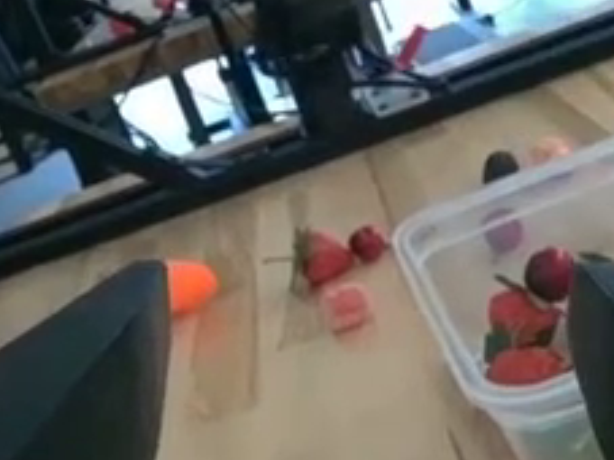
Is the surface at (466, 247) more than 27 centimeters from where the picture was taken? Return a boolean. True
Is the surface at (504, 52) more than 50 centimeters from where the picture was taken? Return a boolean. True
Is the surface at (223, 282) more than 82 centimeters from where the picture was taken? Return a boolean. False
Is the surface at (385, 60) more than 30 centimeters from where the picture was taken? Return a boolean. True
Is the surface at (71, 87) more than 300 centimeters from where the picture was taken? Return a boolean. False
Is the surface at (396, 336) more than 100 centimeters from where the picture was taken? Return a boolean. False
